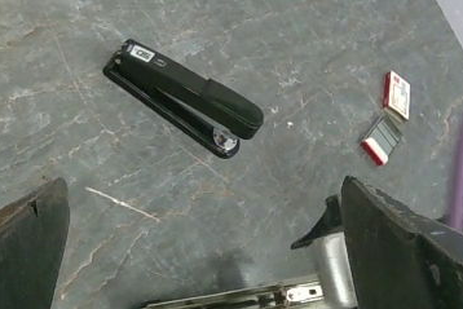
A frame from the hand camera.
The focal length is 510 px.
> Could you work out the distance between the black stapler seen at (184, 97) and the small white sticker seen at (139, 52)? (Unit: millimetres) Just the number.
57
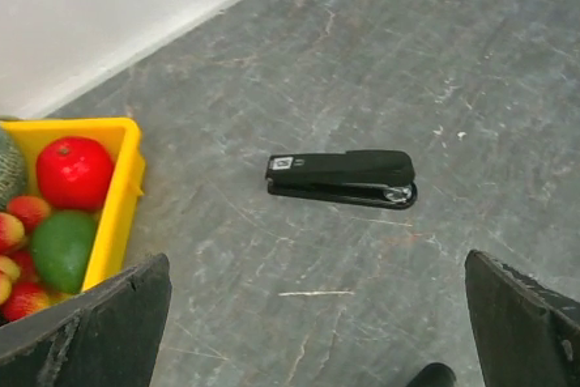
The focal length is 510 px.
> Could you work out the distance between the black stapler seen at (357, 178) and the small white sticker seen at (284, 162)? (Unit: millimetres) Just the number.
77
